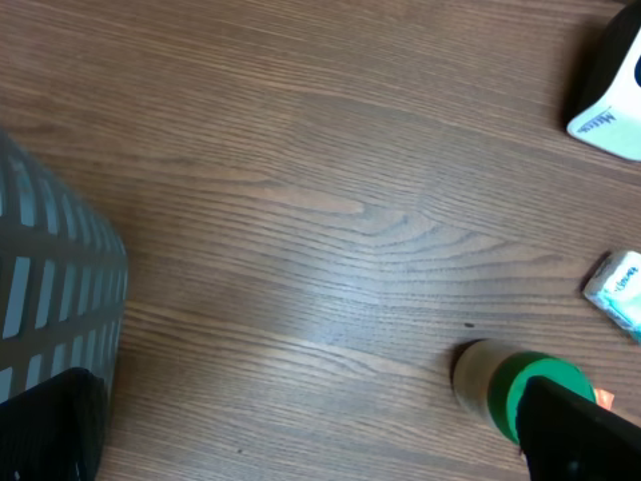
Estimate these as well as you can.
Please report the left/right offset of the pale green packet located at x=629, y=289 from the gripper. Reply in plain English. -> It comes to 27.1 cm to the right.
Report the distance the pale green packet located at x=629, y=289 lies ahead of the fingertips along the gripper's heading. Reply in plain English. -> 23.8 cm ahead.
